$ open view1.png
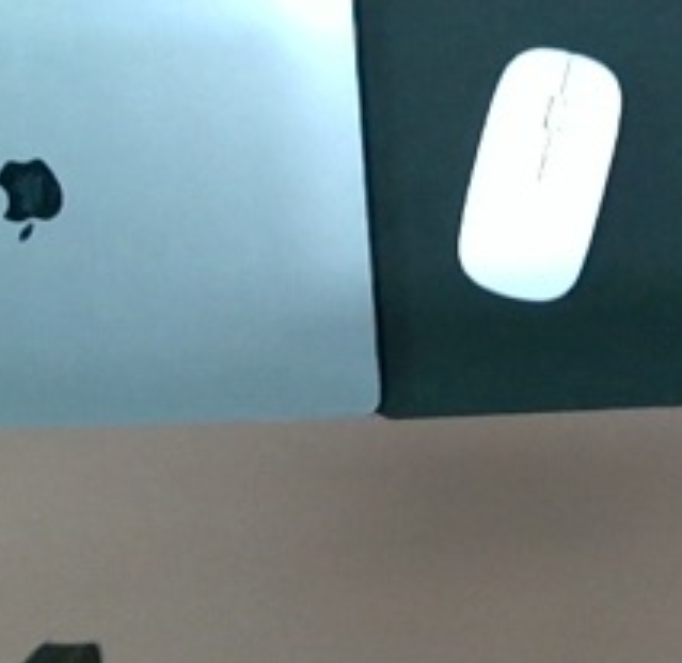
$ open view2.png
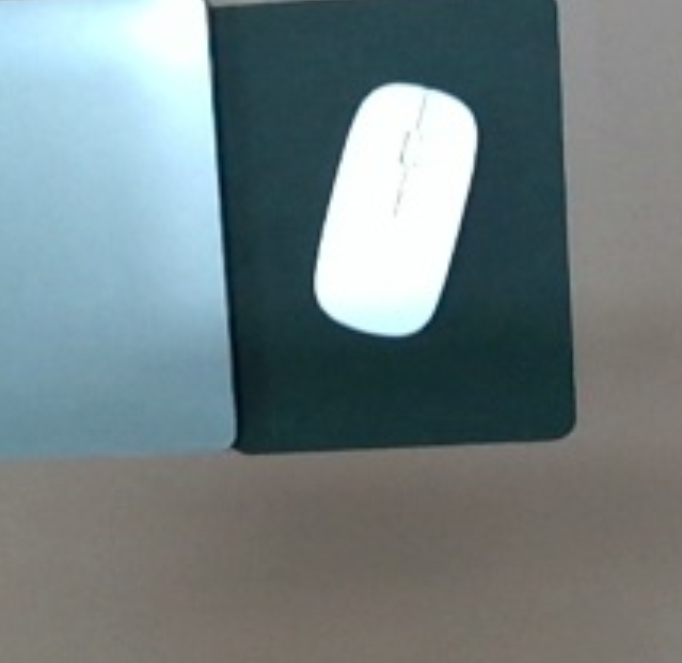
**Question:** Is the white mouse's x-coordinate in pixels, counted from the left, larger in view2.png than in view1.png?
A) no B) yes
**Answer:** A)

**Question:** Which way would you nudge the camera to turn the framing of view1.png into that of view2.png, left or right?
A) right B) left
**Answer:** A)

